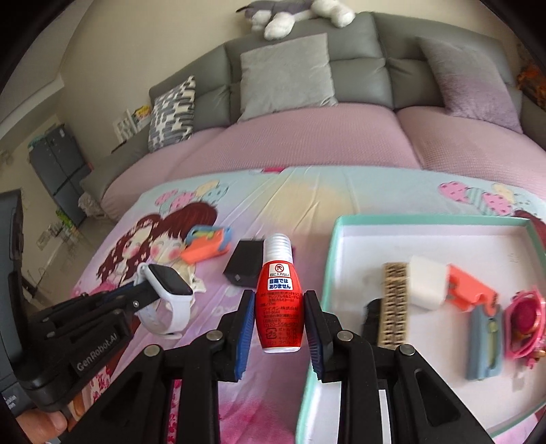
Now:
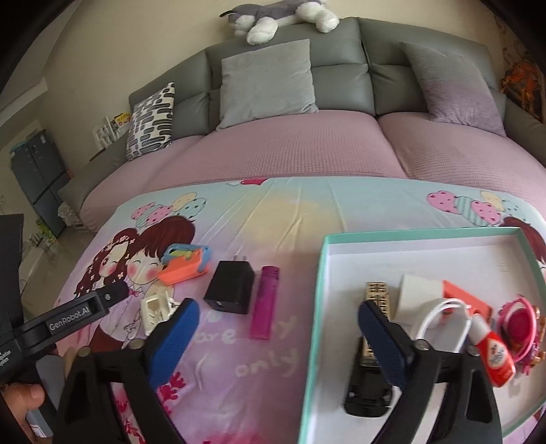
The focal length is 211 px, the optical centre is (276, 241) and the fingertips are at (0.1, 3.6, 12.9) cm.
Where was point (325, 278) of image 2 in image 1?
[336, 257]
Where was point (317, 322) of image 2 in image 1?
[326, 298]
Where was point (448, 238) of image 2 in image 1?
[457, 225]
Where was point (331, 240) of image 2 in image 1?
[343, 222]
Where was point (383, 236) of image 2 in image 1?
[393, 220]
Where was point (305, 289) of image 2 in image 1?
[318, 267]
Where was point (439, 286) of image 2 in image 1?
[444, 269]
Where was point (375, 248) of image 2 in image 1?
[385, 231]
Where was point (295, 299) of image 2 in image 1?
[308, 276]
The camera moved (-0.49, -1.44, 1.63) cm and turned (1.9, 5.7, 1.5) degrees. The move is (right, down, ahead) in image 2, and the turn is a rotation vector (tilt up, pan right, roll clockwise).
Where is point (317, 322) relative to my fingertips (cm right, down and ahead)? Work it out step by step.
In image 1: (326, 298)
Lens distortion: too large to triangulate
Depth by eye ~ 15.4 cm
Right of the camera ~ 3.2 cm
Down from the camera ~ 6.4 cm
From the fingertips = (right, down, depth) - fingertips = (3.2, 6.4, 15.4) - (0.1, 3.6, 12.9) = (3.1, 2.8, 2.5) cm
If I closed now, would that point be between the fingertips? no
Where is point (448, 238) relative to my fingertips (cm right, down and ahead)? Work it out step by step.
In image 1: (457, 225)
Lens distortion: too large to triangulate
Depth by eye ~ 17.7 cm
Right of the camera ~ 19.3 cm
Down from the camera ~ -0.4 cm
From the fingertips = (right, down, depth) - fingertips = (19.3, -0.4, 17.7) - (0.1, 3.6, 12.9) = (19.2, -4.0, 4.8) cm
If I closed now, would that point be between the fingertips? no
